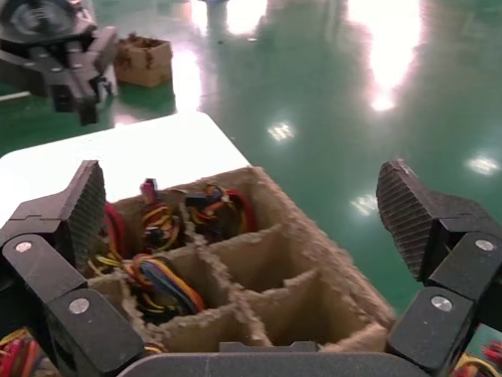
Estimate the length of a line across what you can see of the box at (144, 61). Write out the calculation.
Actual size ~ 37.1 cm
Endpoints: (139, 85), (149, 38)
Apparent size = sqrt((149 - 139)**2 + (85 - 38)**2) = 48 px
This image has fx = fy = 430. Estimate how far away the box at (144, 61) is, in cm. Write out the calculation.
Distance from the camera = focal length * actual size / apparent size = 430 * 37.1 / 48 = 332.4 cm
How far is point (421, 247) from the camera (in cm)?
11.7
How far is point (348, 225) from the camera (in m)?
1.979
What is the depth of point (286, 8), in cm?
496.7
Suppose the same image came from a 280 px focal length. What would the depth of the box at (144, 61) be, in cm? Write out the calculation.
Distance from the camera = focal length * actual size / apparent size = 280 * 37.1 / 48 = 216.4 cm
